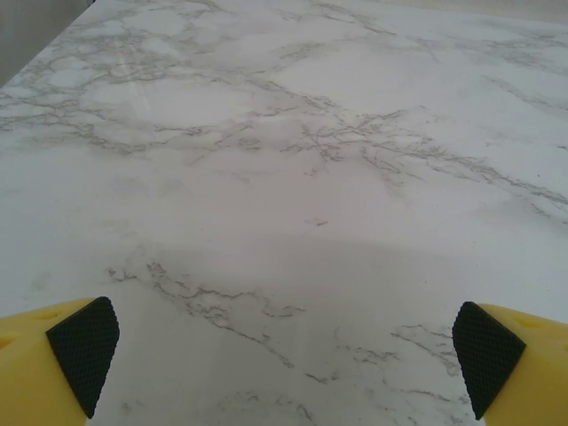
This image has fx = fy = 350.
Input: From this vantage point, how far off is the surface at (352, 346)?
Output: Approx. 15 cm.
Input: The surface at (327, 20) and the surface at (528, 102): which of them is farther from the lens?
Output: The surface at (327, 20).
Input: i need the depth for the surface at (42, 135)
Output: Approx. 22 cm.
